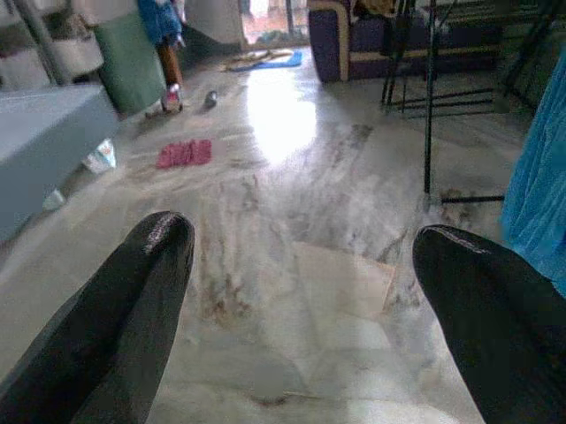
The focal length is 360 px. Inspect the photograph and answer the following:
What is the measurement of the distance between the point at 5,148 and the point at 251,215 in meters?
1.008

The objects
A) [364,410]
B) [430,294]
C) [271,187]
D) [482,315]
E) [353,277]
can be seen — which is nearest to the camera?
[482,315]

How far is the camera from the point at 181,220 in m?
0.094

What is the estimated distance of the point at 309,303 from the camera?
0.981 meters

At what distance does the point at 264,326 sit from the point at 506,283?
0.928 m

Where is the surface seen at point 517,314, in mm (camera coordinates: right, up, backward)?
(41, -18, -62)

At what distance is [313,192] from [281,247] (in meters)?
0.302

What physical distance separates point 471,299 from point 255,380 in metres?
0.861

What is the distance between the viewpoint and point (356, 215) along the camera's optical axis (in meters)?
1.232

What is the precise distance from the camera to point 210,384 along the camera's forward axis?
0.845m

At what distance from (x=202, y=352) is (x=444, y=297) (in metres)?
0.919

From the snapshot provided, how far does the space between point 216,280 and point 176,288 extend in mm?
1023

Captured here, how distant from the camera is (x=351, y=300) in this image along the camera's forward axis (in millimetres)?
974

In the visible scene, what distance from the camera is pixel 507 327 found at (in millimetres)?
65

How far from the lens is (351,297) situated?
0.981 metres

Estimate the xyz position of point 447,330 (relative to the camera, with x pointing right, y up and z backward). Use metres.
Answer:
(0.040, -0.029, -0.087)

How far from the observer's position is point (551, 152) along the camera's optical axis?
69.5 cm

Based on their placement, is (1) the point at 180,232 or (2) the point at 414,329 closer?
(1) the point at 180,232

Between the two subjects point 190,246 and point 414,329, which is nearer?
point 190,246

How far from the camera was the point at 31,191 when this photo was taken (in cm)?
31.1

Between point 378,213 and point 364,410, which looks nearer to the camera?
point 364,410

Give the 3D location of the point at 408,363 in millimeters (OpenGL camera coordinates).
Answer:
(291, -353, -830)

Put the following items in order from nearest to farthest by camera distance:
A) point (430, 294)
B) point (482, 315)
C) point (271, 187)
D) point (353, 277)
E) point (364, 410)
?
point (482, 315)
point (430, 294)
point (364, 410)
point (353, 277)
point (271, 187)
